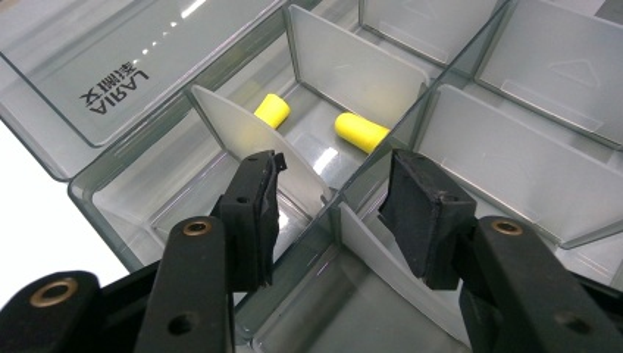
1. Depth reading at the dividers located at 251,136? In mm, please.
101 millimetres
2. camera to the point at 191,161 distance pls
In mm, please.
142 millimetres
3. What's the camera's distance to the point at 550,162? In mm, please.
90 millimetres
